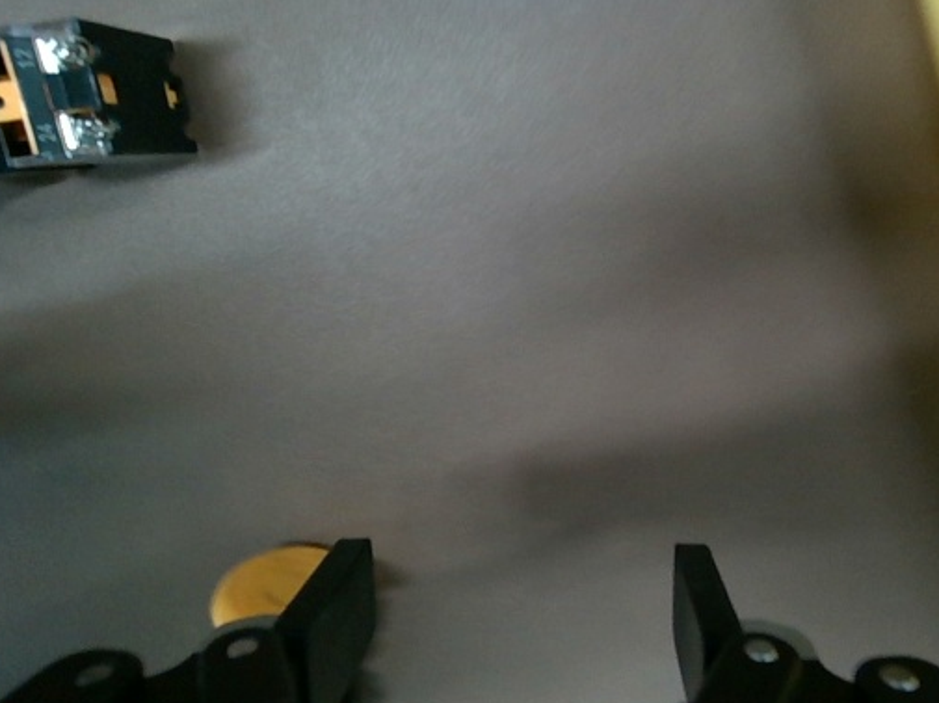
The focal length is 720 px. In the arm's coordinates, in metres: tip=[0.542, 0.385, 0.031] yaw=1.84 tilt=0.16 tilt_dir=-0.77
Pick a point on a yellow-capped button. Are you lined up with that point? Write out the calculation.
Yellow-capped button: pixel (272, 583)
Where the gripper would land: (552, 505)
Error right in the image ~ -0.075 m
Error up in the image ~ -0.019 m
Image right, in the arm's axes = (cos(yaw), sin(yaw)) = (cos(1.84), sin(1.84)) = (-0.266, 0.964)
Image up, in the arm's axes = (-sin(yaw), cos(yaw)) = (-0.964, -0.266)
Move = error right * image right + error up * image up = -0.075 * (-0.266, 0.964) + (-0.019) * (-0.964, -0.266) = (0.038, -0.067) m
New position = tip + move = (0.542, 0.385) + (0.038, -0.067) = (0.580, 0.318) m
Distance to move = sqrt(0.038**2 + (-0.067)**2) = 0.077 m
Lined up (within 0.02 m)? 0.077 >= 0.02, so no
